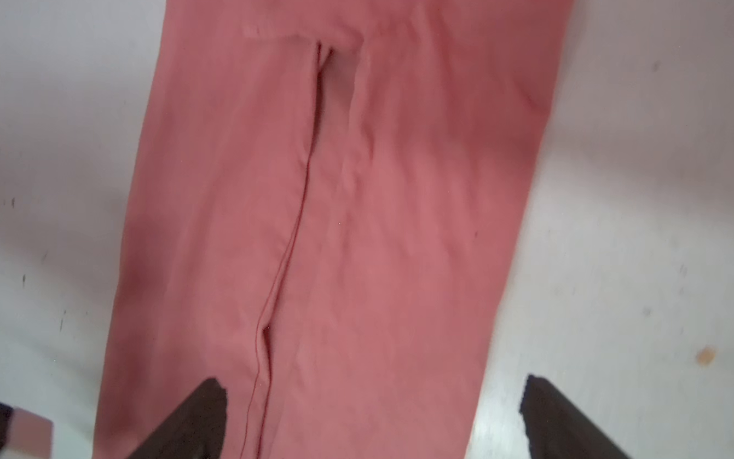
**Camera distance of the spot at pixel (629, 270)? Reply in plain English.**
It's roughly 17 cm from the lens.

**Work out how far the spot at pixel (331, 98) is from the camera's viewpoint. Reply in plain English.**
The depth is 21 cm.

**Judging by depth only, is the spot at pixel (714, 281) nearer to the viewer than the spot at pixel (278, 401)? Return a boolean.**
true

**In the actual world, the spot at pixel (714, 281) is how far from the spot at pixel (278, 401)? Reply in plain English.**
Estimated: 23 cm.

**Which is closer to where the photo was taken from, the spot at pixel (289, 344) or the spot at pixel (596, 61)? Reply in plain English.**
I'd say the spot at pixel (596, 61).

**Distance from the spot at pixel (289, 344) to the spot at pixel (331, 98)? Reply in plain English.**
Around 14 cm, point to point.

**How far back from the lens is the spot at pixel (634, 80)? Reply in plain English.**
Approximately 16 cm.

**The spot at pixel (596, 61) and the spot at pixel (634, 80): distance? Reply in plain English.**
2 cm

